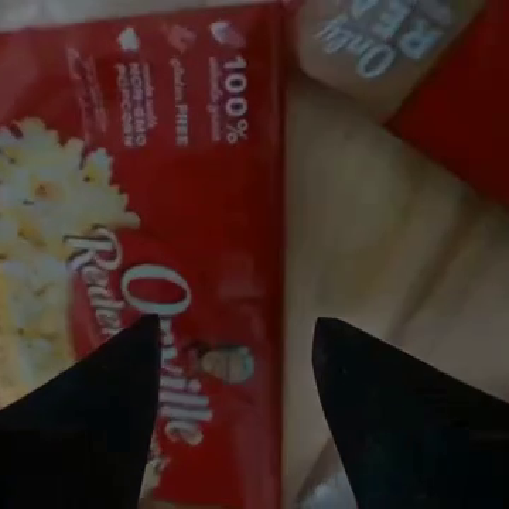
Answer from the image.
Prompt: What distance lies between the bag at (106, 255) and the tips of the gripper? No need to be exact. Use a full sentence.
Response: The bag at (106, 255) sits 4 cm from the gripper's fingertips.

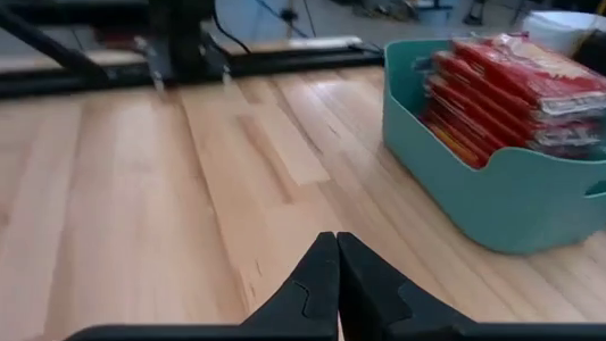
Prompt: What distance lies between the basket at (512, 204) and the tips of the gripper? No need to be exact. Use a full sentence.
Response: The basket at (512, 204) sits 25 cm from the gripper's fingertips.

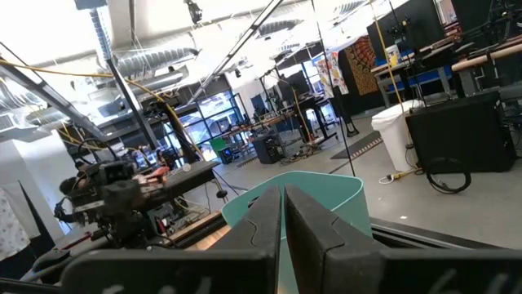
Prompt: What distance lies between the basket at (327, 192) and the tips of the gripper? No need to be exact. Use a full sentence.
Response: The basket at (327, 192) sits 40 cm from the gripper's fingertips.

